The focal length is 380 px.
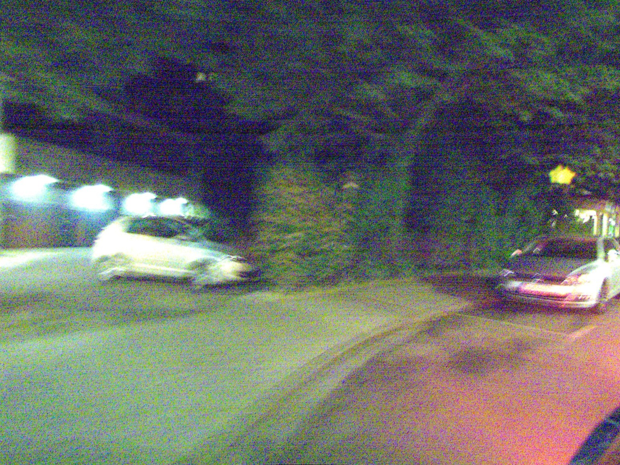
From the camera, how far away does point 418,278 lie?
10.1 m

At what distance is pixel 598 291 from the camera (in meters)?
6.84

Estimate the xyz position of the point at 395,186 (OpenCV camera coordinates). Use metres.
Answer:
(2.11, -1.08, 9.45)

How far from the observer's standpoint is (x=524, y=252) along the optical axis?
841 centimetres

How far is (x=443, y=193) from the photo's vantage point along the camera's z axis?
10916 millimetres

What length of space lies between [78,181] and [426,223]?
40.9 feet

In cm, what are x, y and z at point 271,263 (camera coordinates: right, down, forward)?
(-74, 59, 752)

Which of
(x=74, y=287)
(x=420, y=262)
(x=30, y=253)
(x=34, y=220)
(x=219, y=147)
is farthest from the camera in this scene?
(x=219, y=147)

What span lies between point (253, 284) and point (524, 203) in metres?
11.6

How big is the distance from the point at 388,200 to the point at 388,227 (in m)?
0.70

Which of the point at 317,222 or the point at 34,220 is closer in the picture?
the point at 317,222

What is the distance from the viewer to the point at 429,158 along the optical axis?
1101 cm

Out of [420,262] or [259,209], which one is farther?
[420,262]

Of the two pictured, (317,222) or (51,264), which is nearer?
(317,222)

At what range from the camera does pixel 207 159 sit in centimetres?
2021

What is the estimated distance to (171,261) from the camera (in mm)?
8586

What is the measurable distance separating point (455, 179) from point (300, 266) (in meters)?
5.91

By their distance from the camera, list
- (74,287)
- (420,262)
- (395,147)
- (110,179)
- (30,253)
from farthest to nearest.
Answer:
(110,179)
(30,253)
(420,262)
(395,147)
(74,287)

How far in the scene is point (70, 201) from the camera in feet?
49.0

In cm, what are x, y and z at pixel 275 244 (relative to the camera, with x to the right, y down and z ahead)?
(-66, 23, 735)

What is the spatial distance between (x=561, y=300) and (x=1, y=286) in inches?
429

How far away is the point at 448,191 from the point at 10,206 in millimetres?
14185

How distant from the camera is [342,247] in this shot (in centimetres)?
822
